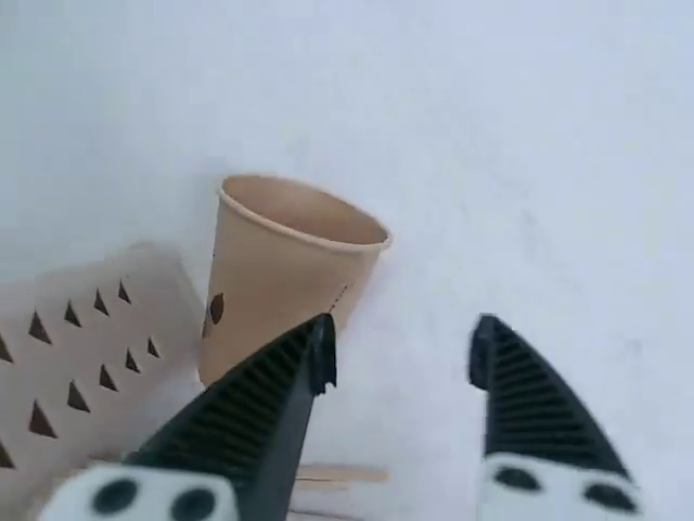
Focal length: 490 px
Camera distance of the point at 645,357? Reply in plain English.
The distance between the lens and the point at 645,357 is 23.8 cm.
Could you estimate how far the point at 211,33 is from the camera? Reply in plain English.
The point at 211,33 has a depth from the camera of 23.4 cm.
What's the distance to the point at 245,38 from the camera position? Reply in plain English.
From the lens, the point at 245,38 is about 23.3 cm away.
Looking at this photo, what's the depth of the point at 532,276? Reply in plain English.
Seen from the camera, the point at 532,276 lies at a depth of 23.7 cm.
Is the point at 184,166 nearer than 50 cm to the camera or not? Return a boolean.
True
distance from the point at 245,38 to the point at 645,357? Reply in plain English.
The direct distance between the point at 245,38 and the point at 645,357 works out to 24.6 cm.
